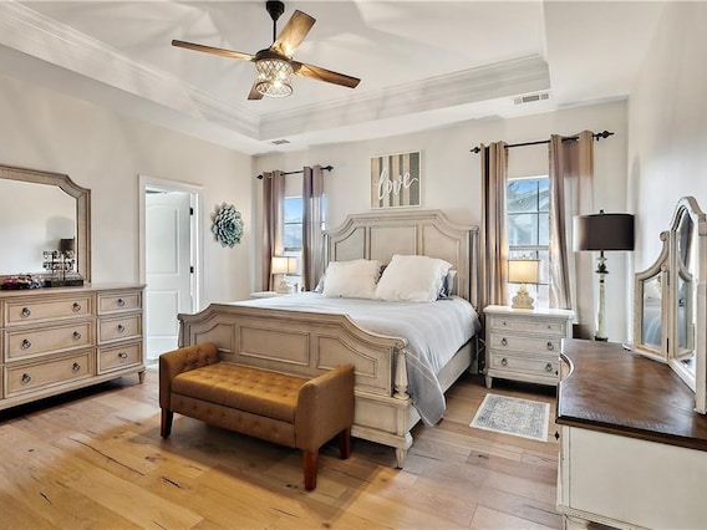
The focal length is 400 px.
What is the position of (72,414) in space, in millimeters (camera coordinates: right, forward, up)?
(-2190, 3110, -1169)

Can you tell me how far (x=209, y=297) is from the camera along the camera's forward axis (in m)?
5.17

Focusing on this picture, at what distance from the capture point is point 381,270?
4.39 m

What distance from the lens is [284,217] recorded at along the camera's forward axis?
5542 millimetres

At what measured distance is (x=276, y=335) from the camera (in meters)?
2.78

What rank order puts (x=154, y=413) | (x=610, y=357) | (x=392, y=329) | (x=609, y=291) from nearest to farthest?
(x=610, y=357), (x=392, y=329), (x=154, y=413), (x=609, y=291)

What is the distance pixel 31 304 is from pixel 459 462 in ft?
10.8

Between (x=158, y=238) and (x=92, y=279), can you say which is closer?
(x=92, y=279)

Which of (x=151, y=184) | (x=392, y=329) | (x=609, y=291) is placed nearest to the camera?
(x=392, y=329)

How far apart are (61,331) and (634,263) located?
4.62 meters

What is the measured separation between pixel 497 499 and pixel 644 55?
2.98m

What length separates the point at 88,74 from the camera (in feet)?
10.5

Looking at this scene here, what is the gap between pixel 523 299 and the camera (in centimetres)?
379

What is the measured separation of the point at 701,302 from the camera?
4.31 feet

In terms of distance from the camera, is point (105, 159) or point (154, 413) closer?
point (154, 413)

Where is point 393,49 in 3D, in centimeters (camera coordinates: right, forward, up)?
(33, 331, 178)

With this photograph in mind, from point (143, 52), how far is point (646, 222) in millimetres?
4059

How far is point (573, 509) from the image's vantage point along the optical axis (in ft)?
4.25

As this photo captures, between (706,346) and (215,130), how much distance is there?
463 centimetres

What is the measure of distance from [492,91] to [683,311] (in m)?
2.70

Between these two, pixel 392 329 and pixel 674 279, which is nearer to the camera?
pixel 674 279

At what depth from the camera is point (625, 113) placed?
11.9 feet

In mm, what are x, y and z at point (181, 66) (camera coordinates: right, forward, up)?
(-1550, 3592, 1784)
